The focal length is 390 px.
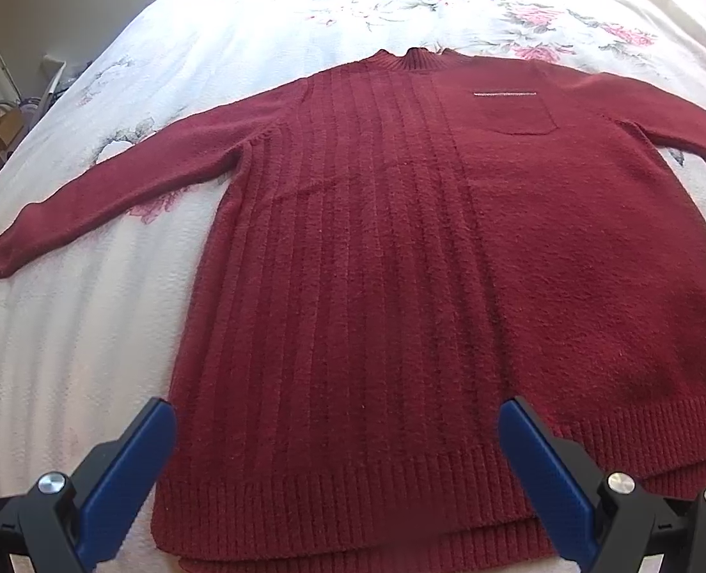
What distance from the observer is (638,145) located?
1.087 feet

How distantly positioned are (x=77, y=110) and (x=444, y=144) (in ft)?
2.435

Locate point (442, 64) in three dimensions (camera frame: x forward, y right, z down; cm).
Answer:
(48.6, 13.0, -31.6)

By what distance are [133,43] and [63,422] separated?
40.42 inches

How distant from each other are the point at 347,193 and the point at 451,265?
0.364 feet

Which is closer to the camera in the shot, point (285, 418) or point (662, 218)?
point (285, 418)

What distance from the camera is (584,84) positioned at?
16.42 inches

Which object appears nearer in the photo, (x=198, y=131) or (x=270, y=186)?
(x=270, y=186)

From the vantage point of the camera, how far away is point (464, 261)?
0.272 metres

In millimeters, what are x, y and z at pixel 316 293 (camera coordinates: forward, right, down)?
(273, -26, 5)

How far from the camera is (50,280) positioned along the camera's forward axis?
0.321m

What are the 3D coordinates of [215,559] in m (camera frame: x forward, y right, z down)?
(0.179, -0.079, 0.160)

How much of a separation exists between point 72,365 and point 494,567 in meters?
0.342

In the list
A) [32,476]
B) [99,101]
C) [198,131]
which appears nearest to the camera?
[32,476]

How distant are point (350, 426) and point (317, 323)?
7.2cm

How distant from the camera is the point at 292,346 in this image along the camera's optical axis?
251 mm

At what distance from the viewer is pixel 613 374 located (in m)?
0.212

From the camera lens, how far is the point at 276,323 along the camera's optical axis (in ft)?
0.863

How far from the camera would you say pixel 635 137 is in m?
0.340

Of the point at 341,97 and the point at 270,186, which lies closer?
the point at 270,186

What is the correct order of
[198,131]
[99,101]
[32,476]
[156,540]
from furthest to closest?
[99,101]
[198,131]
[32,476]
[156,540]

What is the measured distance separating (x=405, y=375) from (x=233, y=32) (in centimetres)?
82.4

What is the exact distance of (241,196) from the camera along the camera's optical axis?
0.347 m
